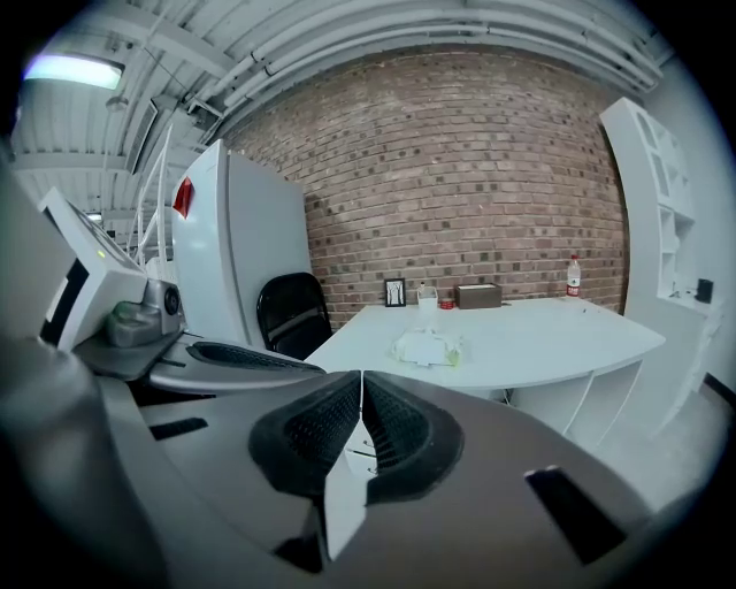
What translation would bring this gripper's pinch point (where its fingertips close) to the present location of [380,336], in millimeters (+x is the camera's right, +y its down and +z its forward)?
(56, 114, 484)

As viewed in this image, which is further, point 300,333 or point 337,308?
point 337,308

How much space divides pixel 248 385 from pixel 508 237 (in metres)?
1.034

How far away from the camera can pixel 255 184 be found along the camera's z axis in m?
0.585

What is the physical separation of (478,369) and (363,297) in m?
0.720

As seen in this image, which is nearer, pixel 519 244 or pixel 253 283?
pixel 253 283

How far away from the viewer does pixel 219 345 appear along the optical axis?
0.286 ft

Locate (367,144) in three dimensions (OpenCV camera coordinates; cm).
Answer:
(0.8, -81.6, 81.5)

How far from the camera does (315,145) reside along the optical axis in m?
0.902

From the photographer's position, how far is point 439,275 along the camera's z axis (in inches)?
33.20

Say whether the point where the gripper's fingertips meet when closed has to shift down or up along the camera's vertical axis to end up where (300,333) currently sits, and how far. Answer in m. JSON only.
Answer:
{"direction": "down", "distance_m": 0.152}

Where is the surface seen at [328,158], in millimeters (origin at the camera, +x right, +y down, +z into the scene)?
(-228, -792, 897)

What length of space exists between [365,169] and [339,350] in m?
0.917

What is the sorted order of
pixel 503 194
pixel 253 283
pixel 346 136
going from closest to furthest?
pixel 253 283 < pixel 503 194 < pixel 346 136

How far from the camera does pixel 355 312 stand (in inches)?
40.33

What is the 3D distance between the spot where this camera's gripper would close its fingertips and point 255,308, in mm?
631

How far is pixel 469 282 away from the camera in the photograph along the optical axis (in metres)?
0.801

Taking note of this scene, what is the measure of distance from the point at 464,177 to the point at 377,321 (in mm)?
822

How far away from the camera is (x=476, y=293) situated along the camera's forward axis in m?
0.688

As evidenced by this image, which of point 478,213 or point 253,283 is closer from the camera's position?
point 253,283

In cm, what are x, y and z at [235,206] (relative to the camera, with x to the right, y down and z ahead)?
(-47.1, -29.6, 50.3)

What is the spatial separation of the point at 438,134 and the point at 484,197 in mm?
419

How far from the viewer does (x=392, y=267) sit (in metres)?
0.910

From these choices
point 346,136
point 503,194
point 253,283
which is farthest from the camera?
point 346,136

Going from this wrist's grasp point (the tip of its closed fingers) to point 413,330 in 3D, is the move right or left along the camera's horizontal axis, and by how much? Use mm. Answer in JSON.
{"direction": "right", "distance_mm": 135}

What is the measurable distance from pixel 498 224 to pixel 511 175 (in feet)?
0.922

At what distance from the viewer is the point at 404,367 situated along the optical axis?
404 mm
